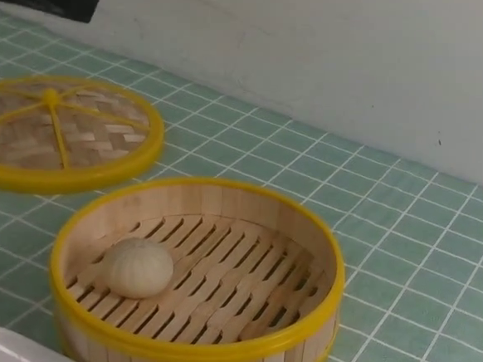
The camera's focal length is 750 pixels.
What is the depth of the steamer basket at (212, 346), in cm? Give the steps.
Actual size: about 20.7 cm
Edge pixels: (55, 296), (341, 296)
Size in the image = 341 - 55 = 286 px
Depth = focal length * actual size / size in the image = 750 * 20.7 / 286 = 54.3 cm
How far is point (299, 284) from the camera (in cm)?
64.4
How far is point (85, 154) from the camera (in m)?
0.761
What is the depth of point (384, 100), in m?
0.874
